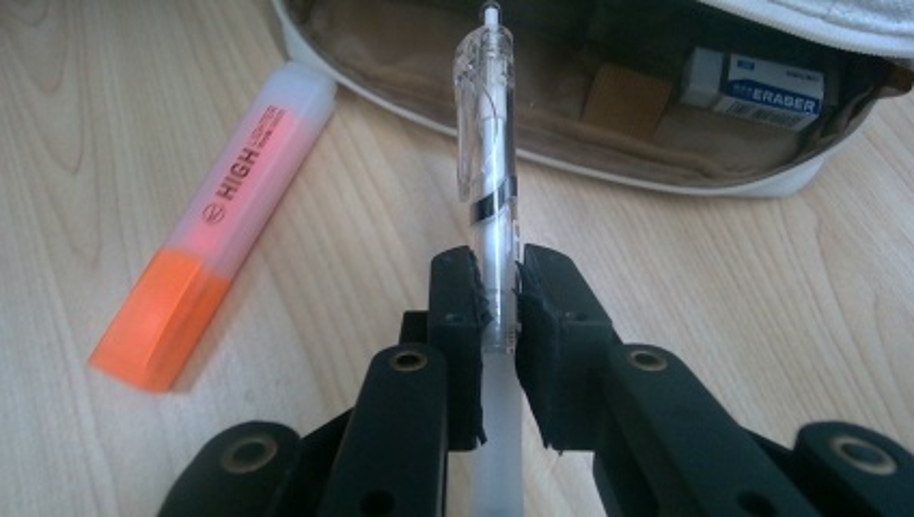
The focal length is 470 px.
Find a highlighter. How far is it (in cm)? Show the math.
Location: (154, 332)
Edges: (125, 380), (311, 71)
Span in pixels = √((311 - 125)² + (380 - 71)²) = 361 px
Physical span ≈ 11.5 cm
Depth = focal length · physical span / span in pixels = 470 · 11.5 / 361 = 15.0 cm
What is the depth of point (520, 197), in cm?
16.7
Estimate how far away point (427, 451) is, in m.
0.049
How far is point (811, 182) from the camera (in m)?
0.168
